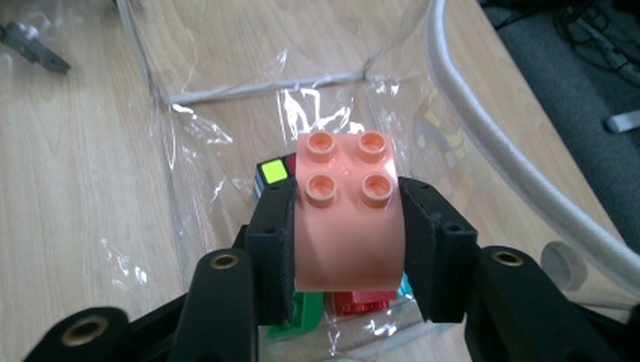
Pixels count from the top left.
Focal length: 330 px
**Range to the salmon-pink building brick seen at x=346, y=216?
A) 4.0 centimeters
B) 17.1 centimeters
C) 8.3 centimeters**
C)

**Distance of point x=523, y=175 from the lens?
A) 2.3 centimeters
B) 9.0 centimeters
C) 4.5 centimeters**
B)

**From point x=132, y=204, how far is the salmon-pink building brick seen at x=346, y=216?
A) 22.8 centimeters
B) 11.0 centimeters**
A)

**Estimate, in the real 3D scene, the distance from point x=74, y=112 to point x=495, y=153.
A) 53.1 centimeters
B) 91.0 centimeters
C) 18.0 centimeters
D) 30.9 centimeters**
D)

